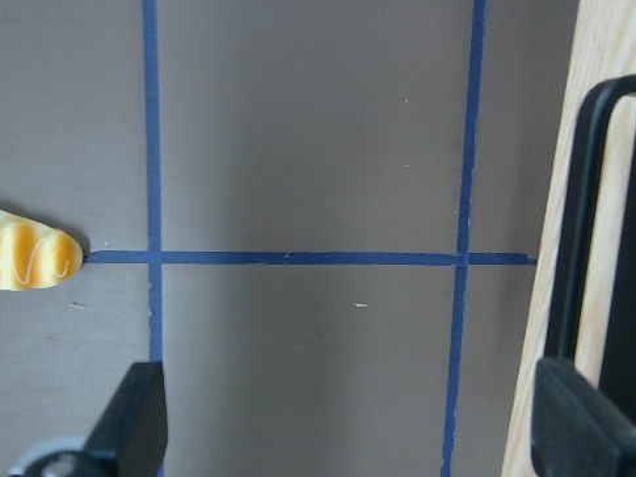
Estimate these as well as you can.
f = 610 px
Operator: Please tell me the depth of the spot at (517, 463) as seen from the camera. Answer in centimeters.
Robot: 36.8
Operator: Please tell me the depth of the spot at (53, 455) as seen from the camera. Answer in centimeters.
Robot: 10.0
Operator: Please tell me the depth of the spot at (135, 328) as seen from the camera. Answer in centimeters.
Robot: 47.1
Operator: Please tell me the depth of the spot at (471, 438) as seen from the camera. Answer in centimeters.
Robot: 52.4
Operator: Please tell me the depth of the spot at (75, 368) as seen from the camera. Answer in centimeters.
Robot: 47.2
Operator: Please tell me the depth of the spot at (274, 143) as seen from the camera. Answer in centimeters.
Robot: 45.7
